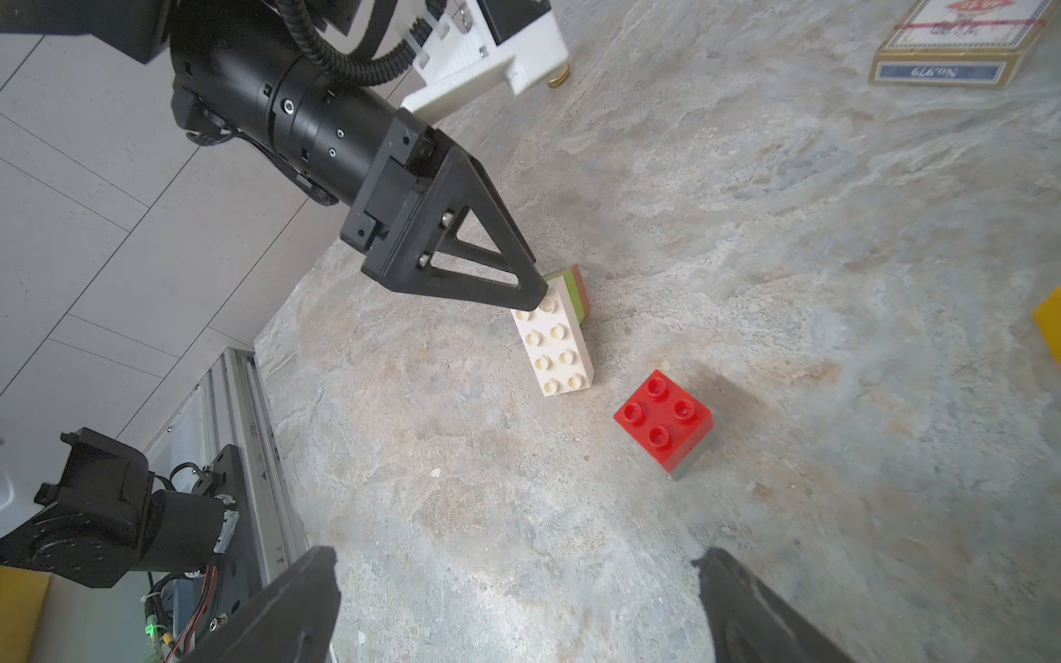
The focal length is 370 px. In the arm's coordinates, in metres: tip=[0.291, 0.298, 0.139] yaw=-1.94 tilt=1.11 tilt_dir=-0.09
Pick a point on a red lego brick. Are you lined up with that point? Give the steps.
Red lego brick: pixel (665, 417)
Going straight down, the gripper lands at: (638, 587)
Error right in the image ≈ 0.033 m
Error up in the image ≈ 0.062 m
Image right, in the arm's axes = (cos(yaw), sin(yaw)) = (cos(-1.94), sin(-1.94)) = (-0.361, -0.933)
Image up, in the arm's axes = (-sin(yaw), cos(yaw)) = (0.933, -0.361)
Move = error right · image right + error up · image up = 0.033 · (-0.361, -0.933) + 0.062 · (0.933, -0.361) = (0.046, -0.053) m
Target = tip + move = (0.291, 0.298) + (0.046, -0.053) = (0.337, 0.245) m
Distance to move = √(0.046² + (-0.053)²) = 0.070 m
Lined up (within 0.02 m)? 0.070 ≥ 0.02, so no
